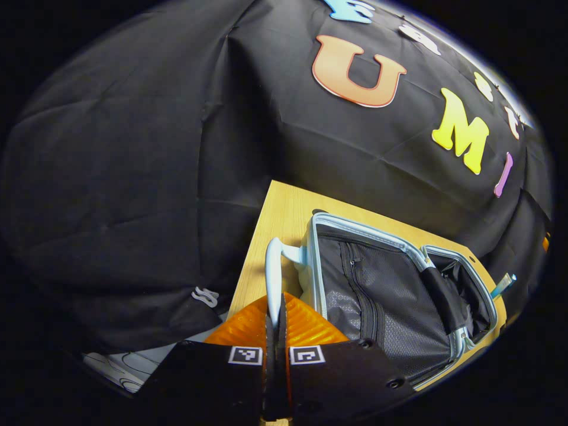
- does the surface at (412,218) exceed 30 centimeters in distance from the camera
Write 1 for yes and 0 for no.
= 1
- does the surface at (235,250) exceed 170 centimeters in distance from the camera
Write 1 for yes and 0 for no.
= 0
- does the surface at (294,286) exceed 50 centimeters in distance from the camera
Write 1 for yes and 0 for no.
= 0
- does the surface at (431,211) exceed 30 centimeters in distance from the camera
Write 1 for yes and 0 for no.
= 1
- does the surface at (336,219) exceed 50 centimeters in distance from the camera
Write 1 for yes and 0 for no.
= 0
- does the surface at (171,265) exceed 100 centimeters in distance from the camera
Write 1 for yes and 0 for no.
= 0
